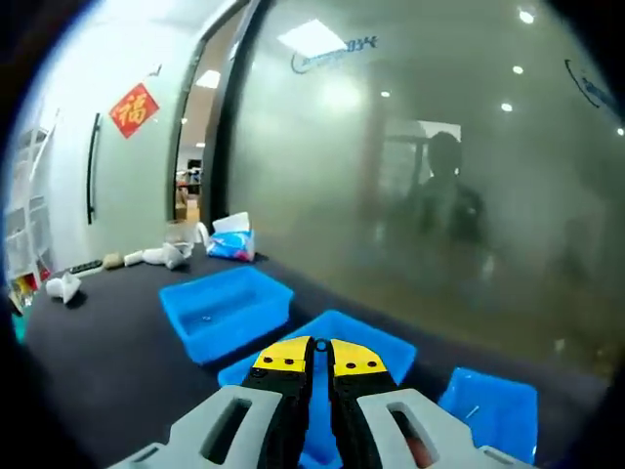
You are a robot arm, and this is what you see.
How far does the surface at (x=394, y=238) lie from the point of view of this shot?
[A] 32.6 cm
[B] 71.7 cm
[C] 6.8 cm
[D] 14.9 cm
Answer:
A
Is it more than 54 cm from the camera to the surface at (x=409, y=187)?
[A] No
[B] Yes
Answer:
A
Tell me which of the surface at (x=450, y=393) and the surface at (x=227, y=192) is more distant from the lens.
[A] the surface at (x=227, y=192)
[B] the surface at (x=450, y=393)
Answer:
A
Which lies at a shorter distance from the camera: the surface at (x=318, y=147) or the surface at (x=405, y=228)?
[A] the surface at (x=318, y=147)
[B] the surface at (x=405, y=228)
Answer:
B
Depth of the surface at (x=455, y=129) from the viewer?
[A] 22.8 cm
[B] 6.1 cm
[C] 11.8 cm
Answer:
A
